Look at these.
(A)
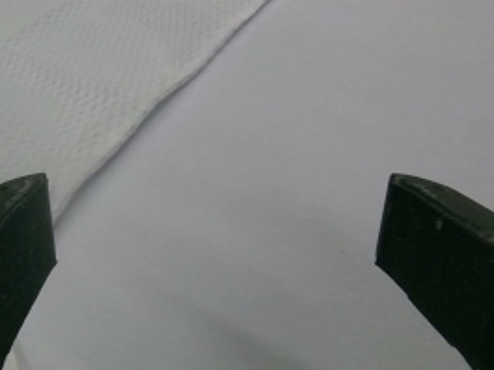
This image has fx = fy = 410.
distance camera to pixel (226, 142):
21.5 centimetres
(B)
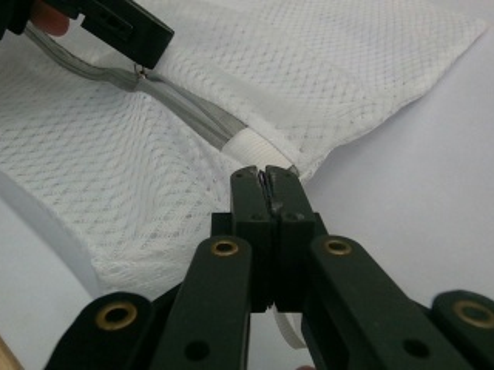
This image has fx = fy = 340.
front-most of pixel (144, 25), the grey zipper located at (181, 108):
Pixel (144, 25)
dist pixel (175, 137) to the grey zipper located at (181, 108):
3.1 centimetres
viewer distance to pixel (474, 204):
17.4 centimetres
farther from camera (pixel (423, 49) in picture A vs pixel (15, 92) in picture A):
Pixel (423, 49) in picture A
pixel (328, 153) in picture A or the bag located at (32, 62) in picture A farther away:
The bag located at (32, 62) in picture A
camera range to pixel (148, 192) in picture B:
16.5 centimetres
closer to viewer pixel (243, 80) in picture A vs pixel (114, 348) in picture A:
Pixel (114, 348) in picture A
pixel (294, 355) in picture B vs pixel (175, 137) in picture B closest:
Pixel (294, 355) in picture B
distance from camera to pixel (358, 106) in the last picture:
20.9 centimetres
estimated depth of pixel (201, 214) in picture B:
14.9 centimetres
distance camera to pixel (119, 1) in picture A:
32.7 centimetres
